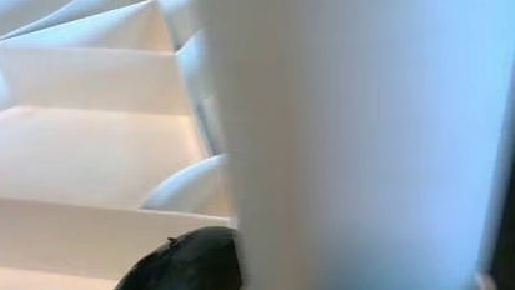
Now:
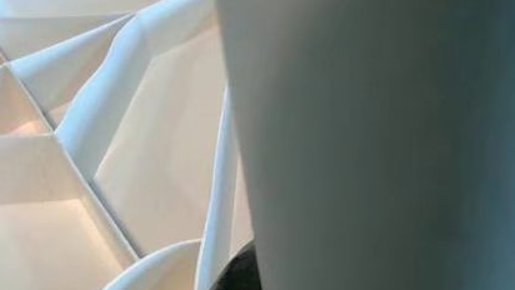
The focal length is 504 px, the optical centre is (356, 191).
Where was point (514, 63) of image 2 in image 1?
out of view
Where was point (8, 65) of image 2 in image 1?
out of view
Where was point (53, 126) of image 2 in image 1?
[176, 48]
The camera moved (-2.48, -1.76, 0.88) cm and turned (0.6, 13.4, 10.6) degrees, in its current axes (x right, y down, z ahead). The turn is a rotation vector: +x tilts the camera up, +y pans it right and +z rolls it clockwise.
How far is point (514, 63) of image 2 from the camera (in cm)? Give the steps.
Match in image 1: out of view, so can't triangulate
Estimated depth ≈ 4.3 cm
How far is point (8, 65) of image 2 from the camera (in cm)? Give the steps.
Match in image 1: out of view, so can't triangulate
Estimated depth ≈ 24.0 cm
